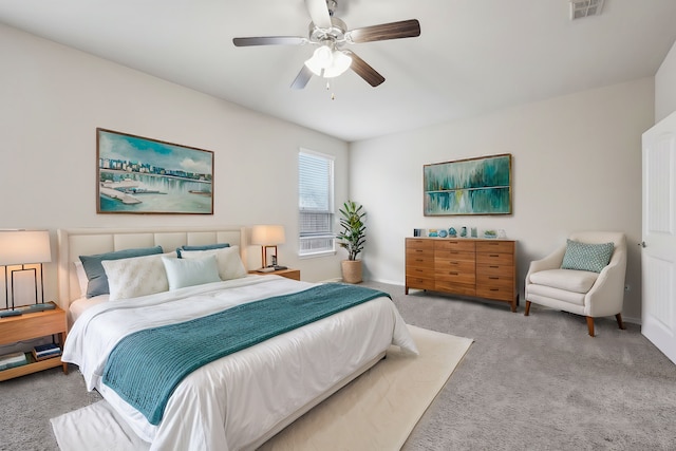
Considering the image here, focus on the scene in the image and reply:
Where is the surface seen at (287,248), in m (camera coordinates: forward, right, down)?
(4.91, -0.81, 0.37)

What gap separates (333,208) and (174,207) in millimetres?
2917

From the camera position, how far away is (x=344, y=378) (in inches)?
84.0

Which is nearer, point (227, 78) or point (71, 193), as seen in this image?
point (71, 193)

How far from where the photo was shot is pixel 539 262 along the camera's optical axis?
377 centimetres

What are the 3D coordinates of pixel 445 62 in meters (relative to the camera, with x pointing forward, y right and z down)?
(3.06, 1.08, -1.63)

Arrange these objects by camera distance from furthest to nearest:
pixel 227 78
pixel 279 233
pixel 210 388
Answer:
1. pixel 279 233
2. pixel 227 78
3. pixel 210 388

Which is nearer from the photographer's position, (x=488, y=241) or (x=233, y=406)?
(x=233, y=406)

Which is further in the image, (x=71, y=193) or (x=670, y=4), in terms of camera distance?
(x=71, y=193)

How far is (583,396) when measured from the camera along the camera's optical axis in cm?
207

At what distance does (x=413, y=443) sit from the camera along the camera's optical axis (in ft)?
5.46

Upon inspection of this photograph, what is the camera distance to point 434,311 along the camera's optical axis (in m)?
4.07

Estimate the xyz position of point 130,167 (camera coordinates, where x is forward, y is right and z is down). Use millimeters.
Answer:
(3170, -2159, -604)

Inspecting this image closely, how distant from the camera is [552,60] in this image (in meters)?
3.05

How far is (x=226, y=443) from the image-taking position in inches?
50.3

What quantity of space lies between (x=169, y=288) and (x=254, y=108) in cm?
273

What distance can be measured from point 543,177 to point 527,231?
759mm

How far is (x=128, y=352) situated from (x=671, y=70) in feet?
16.3

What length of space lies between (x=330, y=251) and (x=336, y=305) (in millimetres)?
3422

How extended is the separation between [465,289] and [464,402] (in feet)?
8.35

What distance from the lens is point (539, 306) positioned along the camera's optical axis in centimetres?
412

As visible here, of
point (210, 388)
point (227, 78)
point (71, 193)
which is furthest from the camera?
point (227, 78)

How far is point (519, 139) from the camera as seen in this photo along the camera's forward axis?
430 cm
